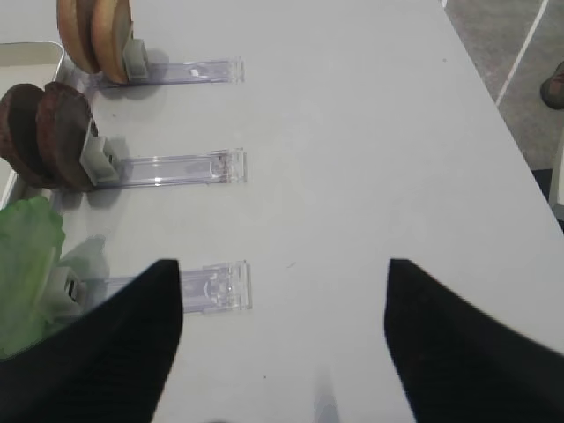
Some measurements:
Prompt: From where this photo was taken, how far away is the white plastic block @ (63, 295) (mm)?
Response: 306

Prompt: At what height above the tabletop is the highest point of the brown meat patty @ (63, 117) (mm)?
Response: 95

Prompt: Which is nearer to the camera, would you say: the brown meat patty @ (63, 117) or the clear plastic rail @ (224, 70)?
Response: brown meat patty

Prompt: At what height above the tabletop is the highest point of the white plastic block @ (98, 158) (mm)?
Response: 43

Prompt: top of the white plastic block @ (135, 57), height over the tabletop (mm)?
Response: 43

